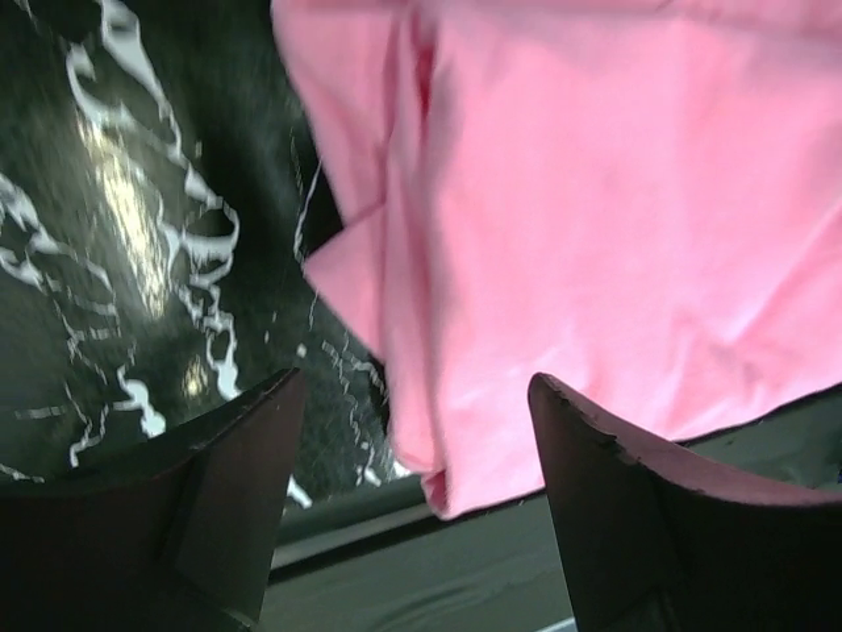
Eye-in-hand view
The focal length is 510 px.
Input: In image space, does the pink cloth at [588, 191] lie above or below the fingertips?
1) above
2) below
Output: 1
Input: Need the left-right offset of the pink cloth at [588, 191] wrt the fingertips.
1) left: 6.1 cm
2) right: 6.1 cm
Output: 2
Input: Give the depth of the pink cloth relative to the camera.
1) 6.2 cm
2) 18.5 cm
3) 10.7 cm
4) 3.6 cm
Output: 2
